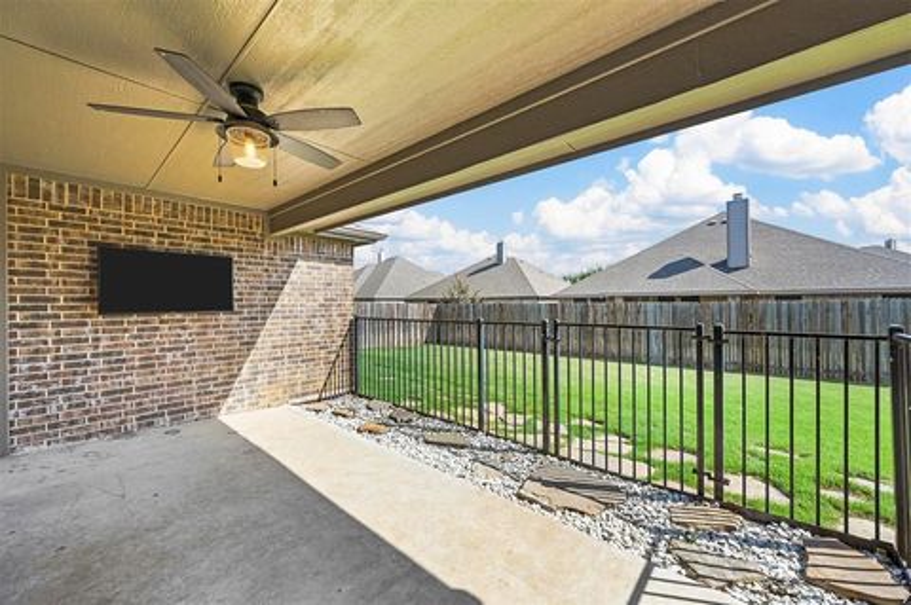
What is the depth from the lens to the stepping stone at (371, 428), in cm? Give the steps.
Edges: (357, 426), (388, 430)
Actual size across the view ≈ 33.8 cm
Size in pixels = √((388 - 357)² + (430 - 426)²) = 31 px
Focal length ≈ 400 px
Distance from the camera = focal length × actual size / size in pixels = 400 × 33.8 / 31 = 436.1 cm
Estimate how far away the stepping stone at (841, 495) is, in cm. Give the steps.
Edges: (820, 492), (865, 499)
Actual size across the view ≈ 31.4 cm
Size in pixels = √((865 - 820)² + (499 - 492)²) = 46 px
Distance from the camera = focal length × actual size / size in pixels = 400 × 31.4 / 46 = 273.0 cm
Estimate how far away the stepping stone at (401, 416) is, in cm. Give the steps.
Edges: (389, 413), (415, 420)
Actual size across the view ≈ 31.7 cm
Size in pixels = √((415 - 389)² + (420 - 413)²) = 27 px
Distance from the camera = focal length × actual size / size in pixels = 400 × 31.7 / 27 = 469.6 cm
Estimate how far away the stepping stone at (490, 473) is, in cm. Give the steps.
Edges: (472, 467), (503, 478)
Actual size across the view ≈ 26.1 cm
Size in pixels = √((503 - 472)² + (478 - 467)²) = 33 px
Distance from the camera = focal length × actual size / size in pixels = 400 × 26.1 / 33 = 316.4 cm
